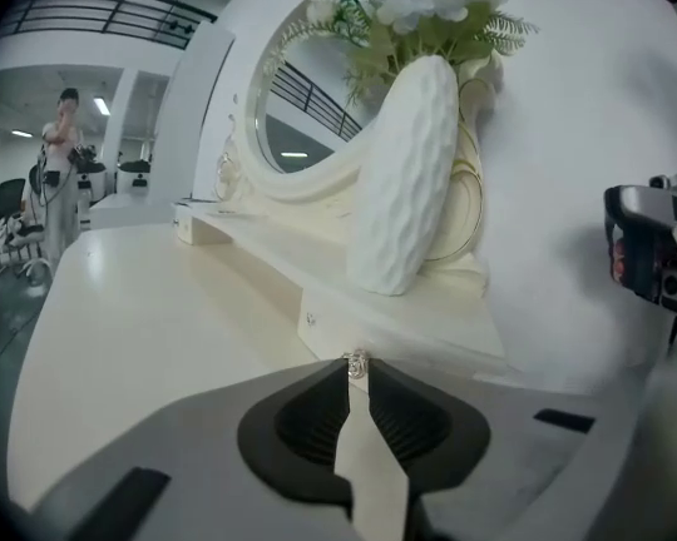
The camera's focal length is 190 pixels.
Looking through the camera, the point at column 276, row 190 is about 13 inches away.
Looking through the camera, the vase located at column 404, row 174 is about 4 inches away.
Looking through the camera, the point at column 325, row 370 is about 4 inches away.
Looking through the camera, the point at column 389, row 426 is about 3 inches away.
